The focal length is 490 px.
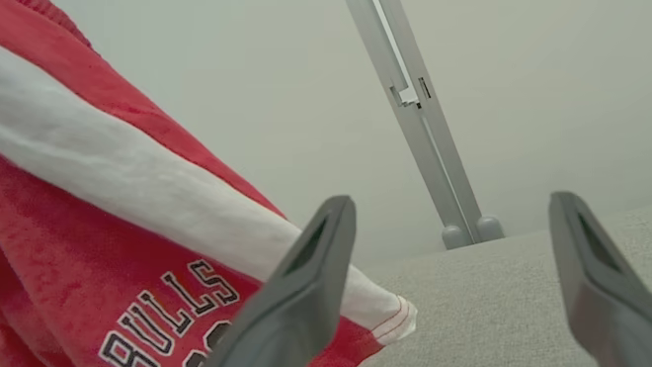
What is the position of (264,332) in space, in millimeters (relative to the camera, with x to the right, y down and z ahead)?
(-9, 23, 80)

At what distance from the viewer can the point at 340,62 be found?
0.81m

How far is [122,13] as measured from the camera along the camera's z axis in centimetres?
92.8

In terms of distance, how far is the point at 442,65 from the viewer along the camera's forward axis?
74.5 centimetres

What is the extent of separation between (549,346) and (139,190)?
0.27 metres

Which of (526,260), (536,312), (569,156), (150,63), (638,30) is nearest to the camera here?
(536,312)

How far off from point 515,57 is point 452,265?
0.38 m

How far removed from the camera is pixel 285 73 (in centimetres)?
85.7

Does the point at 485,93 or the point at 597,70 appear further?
the point at 485,93

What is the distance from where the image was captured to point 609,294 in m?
0.07

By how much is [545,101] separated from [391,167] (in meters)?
0.29

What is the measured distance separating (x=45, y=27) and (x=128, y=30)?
79.5 cm

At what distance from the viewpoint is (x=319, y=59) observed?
0.82m

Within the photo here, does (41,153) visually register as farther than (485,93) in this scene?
No

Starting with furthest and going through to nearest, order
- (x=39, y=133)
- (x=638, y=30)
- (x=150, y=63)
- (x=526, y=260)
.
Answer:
(x=150, y=63), (x=638, y=30), (x=526, y=260), (x=39, y=133)

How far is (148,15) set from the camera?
91.0cm

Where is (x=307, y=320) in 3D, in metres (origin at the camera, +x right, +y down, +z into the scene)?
(-0.003, 0.024, 0.088)

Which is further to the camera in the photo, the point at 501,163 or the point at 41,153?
the point at 501,163

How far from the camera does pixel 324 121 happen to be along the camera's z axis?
34.09 inches

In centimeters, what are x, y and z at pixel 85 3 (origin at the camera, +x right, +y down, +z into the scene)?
(-41.4, -31.7, 94.7)

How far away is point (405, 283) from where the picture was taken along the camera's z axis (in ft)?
1.60

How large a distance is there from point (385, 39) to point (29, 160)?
2.125 feet

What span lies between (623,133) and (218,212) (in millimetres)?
690
